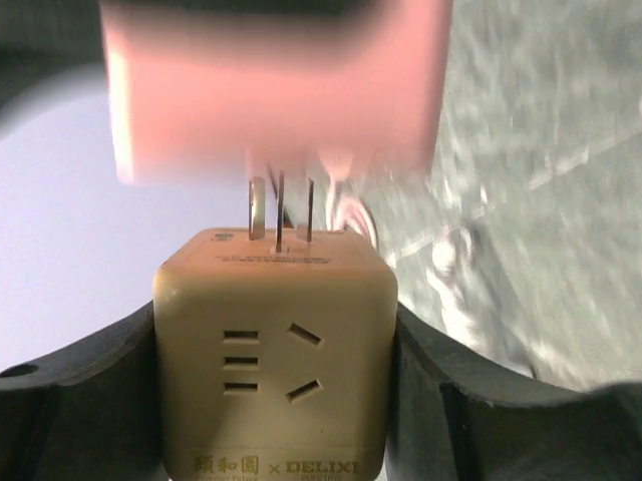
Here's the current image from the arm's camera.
Input: Tell me whether the surface at column 245, row 35 is closer to the camera than the tan cube located at column 275, row 351. Answer yes or no.
Output: yes
Input: How far are the surface at column 521, row 170 and the tan cube located at column 275, row 351 from each other?
Output: 10.1in
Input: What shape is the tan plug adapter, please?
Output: A cube with rounded edges
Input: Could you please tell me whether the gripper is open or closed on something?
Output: Closed on an object
Input: Is it the surface at column 271, row 156 or the surface at column 574, row 48 that's closer to the camera?
Output: the surface at column 271, row 156
Input: The surface at column 630, row 346 vs the surface at column 521, row 170: is the first one farther from the camera? Answer yes or no.
Output: no
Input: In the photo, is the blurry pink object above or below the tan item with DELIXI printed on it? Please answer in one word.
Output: Above
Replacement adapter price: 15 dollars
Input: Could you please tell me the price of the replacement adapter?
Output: The replacement adapter costs 15 dollars.
